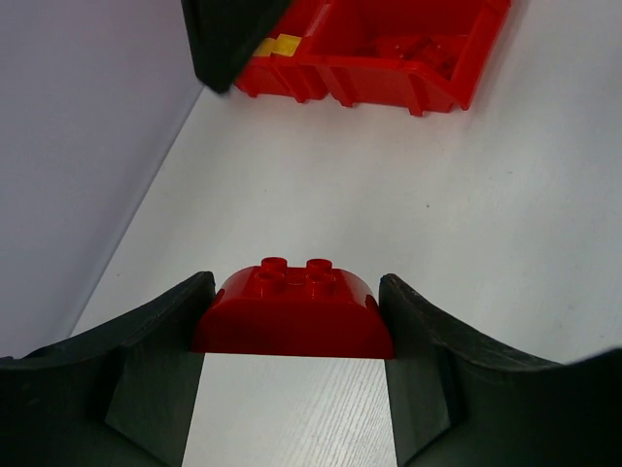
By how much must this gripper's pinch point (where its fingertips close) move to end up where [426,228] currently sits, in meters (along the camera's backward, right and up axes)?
(-0.214, 0.120, 0.028)

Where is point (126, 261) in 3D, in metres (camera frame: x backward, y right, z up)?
(-0.549, -0.262, -0.031)

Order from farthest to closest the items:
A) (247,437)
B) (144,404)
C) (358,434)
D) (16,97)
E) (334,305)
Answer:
(16,97), (247,437), (358,434), (334,305), (144,404)

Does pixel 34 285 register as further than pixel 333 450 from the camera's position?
Yes

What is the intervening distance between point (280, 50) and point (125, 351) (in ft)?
1.768

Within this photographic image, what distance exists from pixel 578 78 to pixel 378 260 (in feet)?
0.813

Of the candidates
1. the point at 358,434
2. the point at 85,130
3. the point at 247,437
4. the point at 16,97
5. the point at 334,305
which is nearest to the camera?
the point at 334,305

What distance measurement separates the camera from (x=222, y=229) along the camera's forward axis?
1.589 feet

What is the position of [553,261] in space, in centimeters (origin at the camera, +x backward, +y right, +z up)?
(-30.5, 20.0, -1.7)

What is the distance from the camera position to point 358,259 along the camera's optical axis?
0.384 metres

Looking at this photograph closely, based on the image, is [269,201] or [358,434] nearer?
[358,434]

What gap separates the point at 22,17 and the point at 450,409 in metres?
0.589

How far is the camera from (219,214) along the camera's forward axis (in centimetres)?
49.6

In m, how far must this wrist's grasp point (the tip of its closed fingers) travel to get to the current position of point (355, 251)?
0.245

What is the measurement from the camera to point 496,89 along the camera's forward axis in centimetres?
37.8

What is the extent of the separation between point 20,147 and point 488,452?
58.2cm

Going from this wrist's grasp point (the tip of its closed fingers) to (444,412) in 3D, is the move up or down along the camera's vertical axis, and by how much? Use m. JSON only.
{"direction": "down", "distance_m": 0.017}

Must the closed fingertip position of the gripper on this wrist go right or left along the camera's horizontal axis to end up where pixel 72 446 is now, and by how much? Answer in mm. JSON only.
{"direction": "left", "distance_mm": 35}

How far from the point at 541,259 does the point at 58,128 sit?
57.7cm

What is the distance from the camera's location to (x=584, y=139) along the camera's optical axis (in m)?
0.324

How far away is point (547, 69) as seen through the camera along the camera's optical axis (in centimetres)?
36.1

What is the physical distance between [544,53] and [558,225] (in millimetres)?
181

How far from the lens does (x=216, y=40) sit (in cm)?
12.3

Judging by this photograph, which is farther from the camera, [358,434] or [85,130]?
[85,130]

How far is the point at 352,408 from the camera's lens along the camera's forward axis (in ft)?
1.105

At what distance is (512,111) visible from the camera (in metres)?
0.363

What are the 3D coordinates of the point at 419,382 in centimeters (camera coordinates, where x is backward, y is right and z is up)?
(-9.1, 2.7, -3.4)
